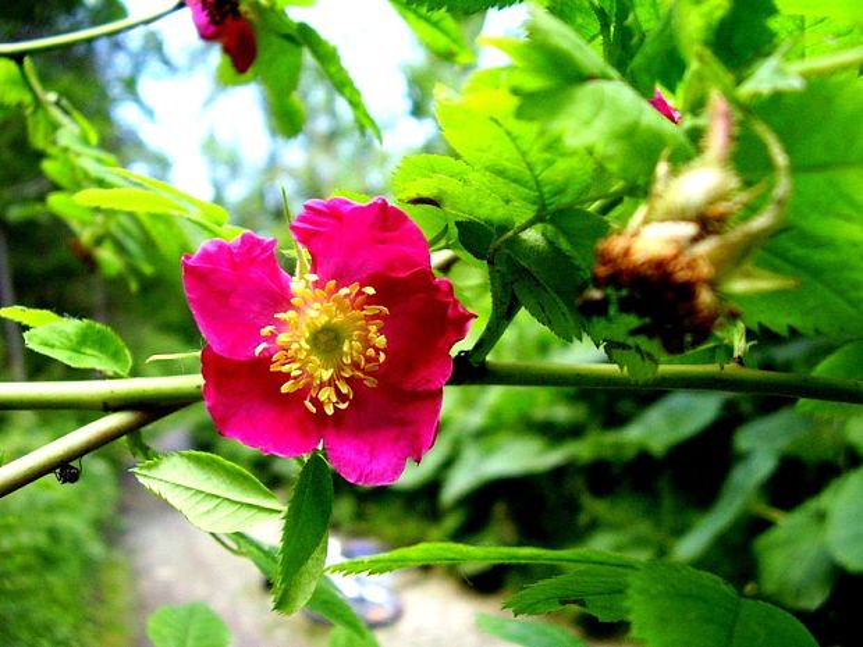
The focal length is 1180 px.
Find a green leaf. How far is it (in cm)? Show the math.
Location: (473, 557)
Opposite edges: (329, 568), (632, 560)
Apparent span = √((632 - 329)² + (568 - 560)²) = 303 px
Real span ≈ 4.5 cm
Distance = focal length × real span / apparent span = 1180 × 4.5 / 303 = 17.5 cm
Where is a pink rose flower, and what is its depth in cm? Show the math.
Location: (327, 340)
Opposite edges: (205, 242), (436, 423)
Apparent span = √((436 - 205)² + (423 - 242)²) = 293 px
Real span ≈ 4.3 cm
Distance = focal length × real span / apparent span = 1180 × 4.3 / 293 = 17.3 cm
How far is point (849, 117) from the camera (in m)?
0.132
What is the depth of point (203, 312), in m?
0.172
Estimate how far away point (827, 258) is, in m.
0.140
